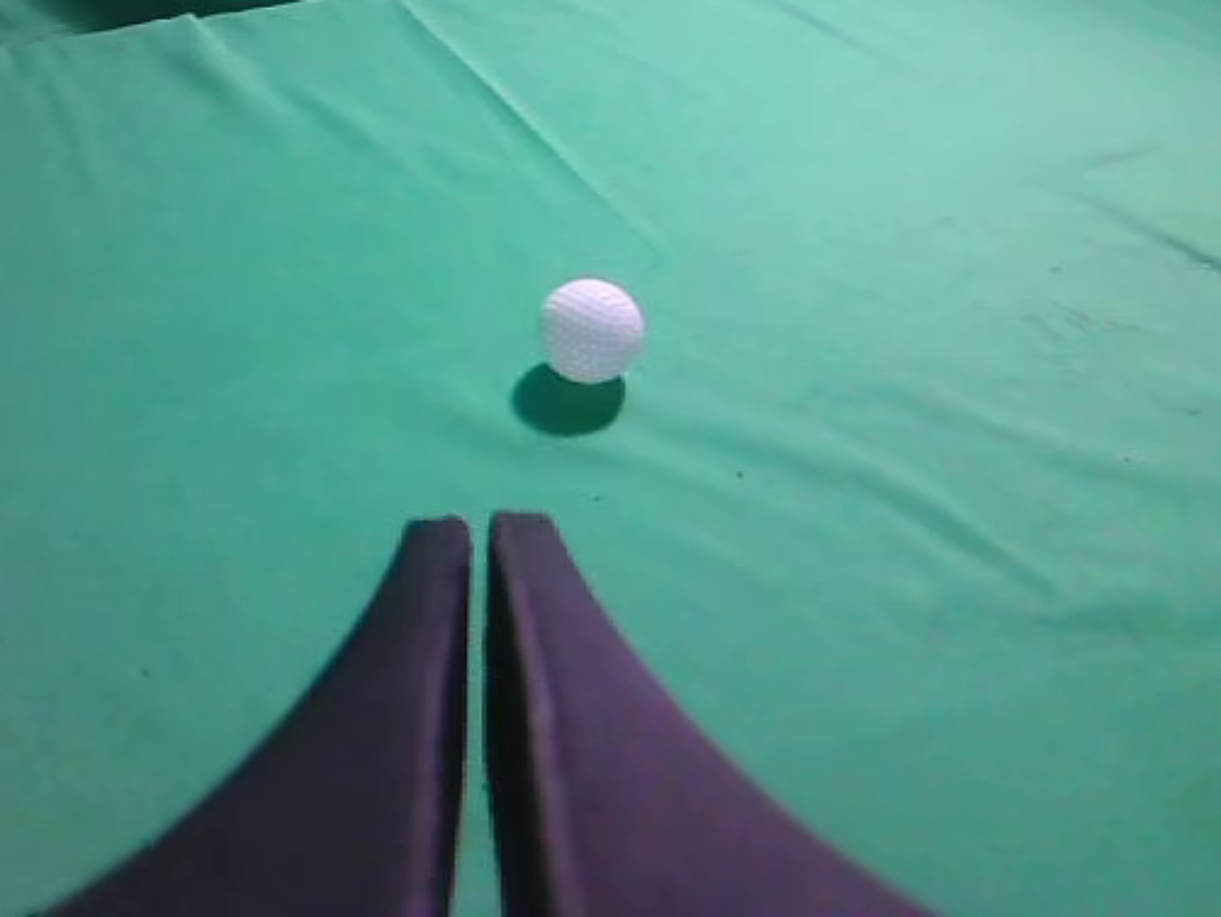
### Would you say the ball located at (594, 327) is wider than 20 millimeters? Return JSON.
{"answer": true}

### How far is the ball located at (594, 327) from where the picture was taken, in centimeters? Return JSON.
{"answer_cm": 44.6}

